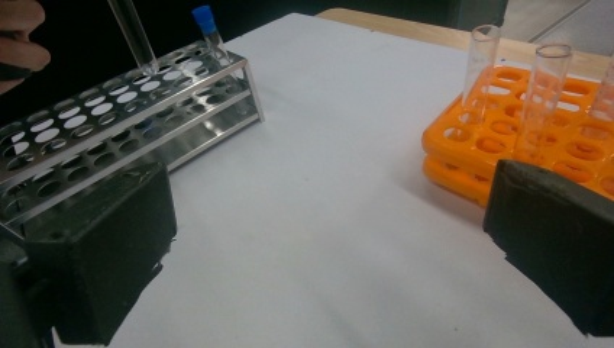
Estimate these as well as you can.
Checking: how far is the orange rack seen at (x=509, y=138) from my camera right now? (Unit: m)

0.205 m, roughly.

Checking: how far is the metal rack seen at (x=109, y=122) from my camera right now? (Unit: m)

0.257 m, roughly.

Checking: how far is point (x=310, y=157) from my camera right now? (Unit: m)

0.298 m, roughly.

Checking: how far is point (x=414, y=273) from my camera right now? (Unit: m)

0.201 m, roughly.

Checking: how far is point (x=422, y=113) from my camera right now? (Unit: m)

0.319 m, roughly.

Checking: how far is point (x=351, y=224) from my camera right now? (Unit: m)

0.236 m, roughly.

